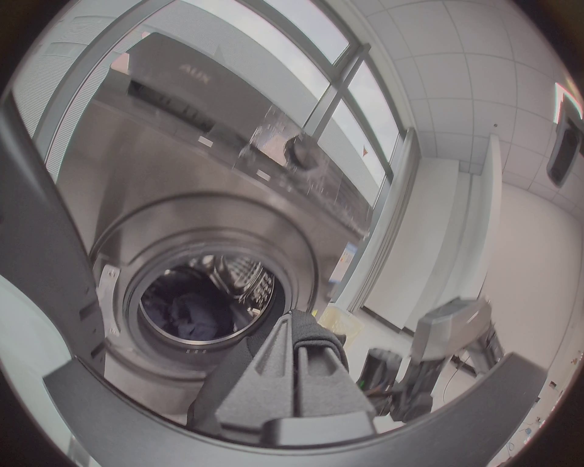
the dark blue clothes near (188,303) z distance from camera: 38.0 cm
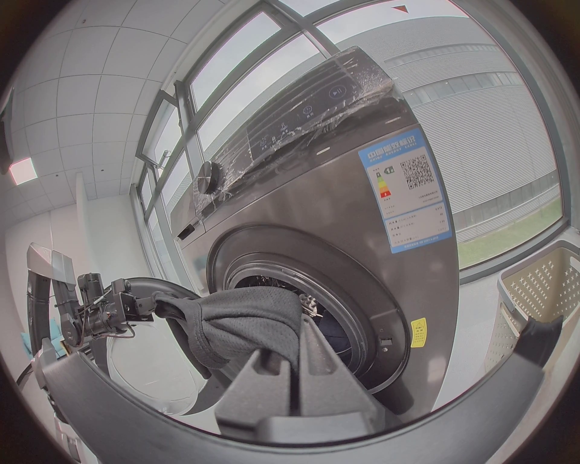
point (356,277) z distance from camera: 17.6 cm
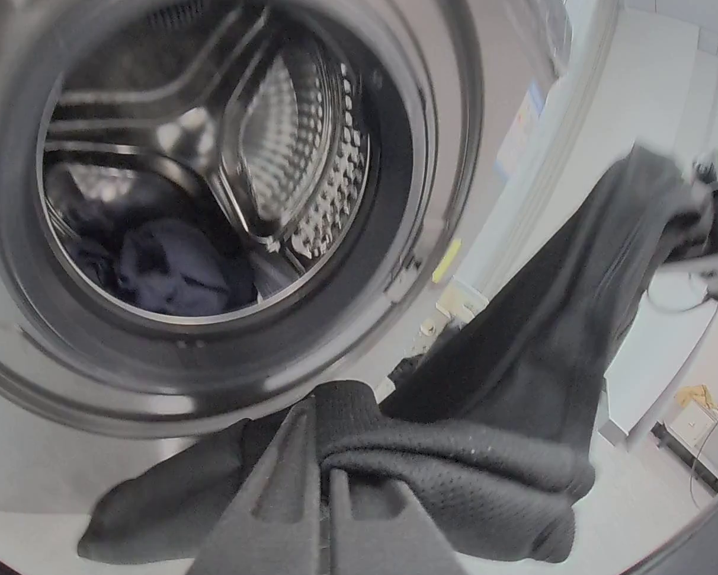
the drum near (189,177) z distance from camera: 38.8 cm
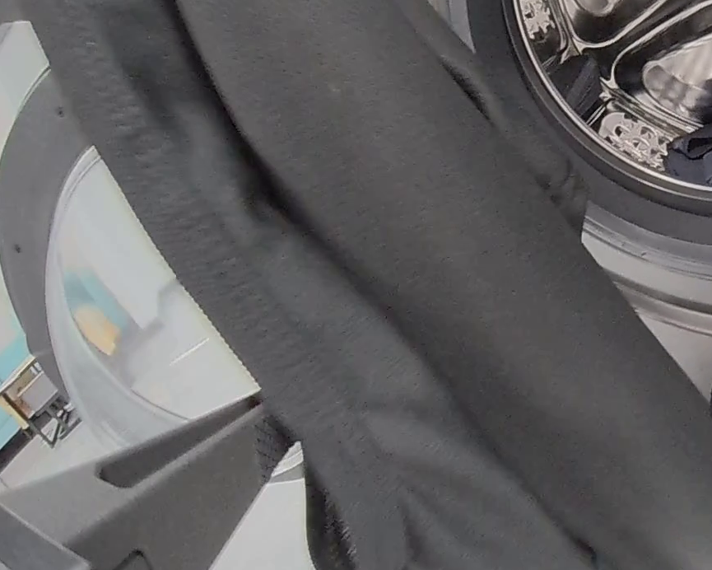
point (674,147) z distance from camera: 40.5 cm
